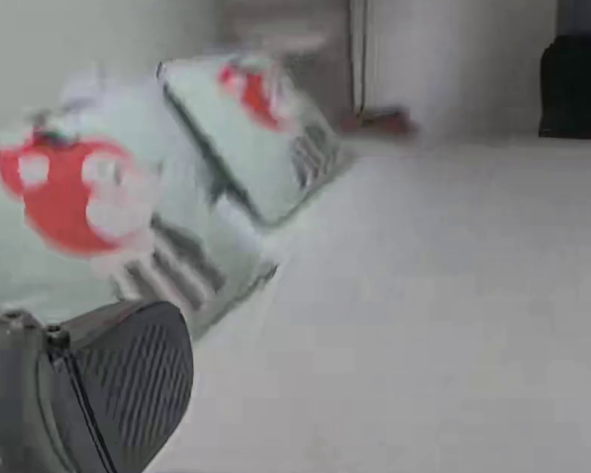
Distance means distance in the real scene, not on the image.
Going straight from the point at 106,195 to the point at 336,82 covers 209.3 cm.
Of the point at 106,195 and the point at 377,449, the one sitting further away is the point at 106,195.
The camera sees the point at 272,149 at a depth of 90.6 cm.
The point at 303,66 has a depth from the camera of 206.1 cm.
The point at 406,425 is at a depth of 44.6 cm.
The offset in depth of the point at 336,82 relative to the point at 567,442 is 205.3 cm.
